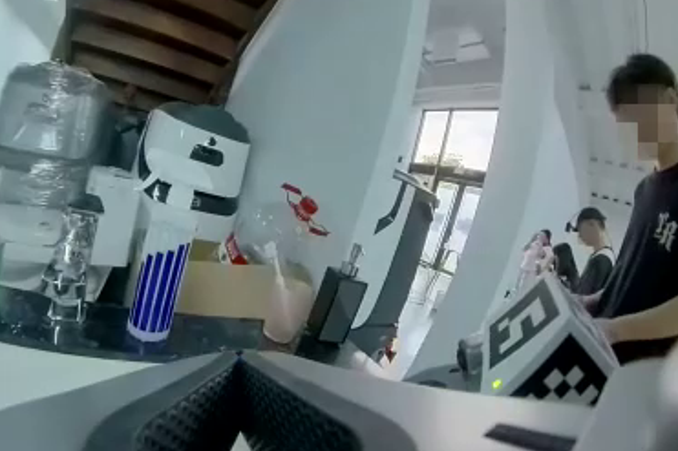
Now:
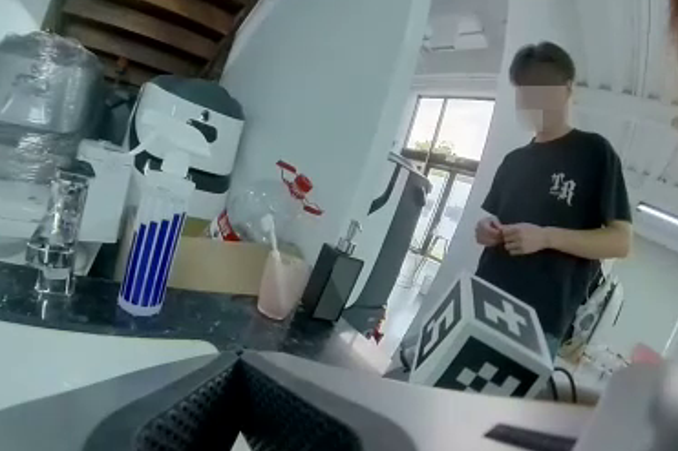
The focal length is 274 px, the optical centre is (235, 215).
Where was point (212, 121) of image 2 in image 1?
[219, 145]
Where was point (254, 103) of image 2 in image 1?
[260, 126]
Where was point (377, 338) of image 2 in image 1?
[389, 357]
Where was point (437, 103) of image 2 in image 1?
[443, 116]
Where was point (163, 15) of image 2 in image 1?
[169, 42]
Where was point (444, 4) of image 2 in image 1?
[443, 17]
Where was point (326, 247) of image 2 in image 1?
[329, 270]
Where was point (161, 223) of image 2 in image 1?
[167, 254]
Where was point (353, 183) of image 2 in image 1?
[358, 202]
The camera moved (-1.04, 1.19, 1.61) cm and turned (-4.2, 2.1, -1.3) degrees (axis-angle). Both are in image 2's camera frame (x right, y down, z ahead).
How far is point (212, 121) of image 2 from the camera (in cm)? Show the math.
Same point in image 1: (219, 145)
Lens distortion: small
With the camera's turn undone = (219, 145) rotated by (4.2, -2.1, 1.3) degrees = (210, 122)
Parallax in x = 210 − 212 = -2 px, too small to triangulate
Depth ≈ 128.9 cm
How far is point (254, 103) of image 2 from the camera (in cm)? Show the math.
Same point in image 1: (260, 126)
Lens distortion: small
With the camera's turn undone = (260, 126) rotated by (4.2, -2.1, 1.3) degrees = (253, 104)
Parallax in x = 253 − 254 = -1 px, too small to triangulate
Depth ≈ 159.4 cm
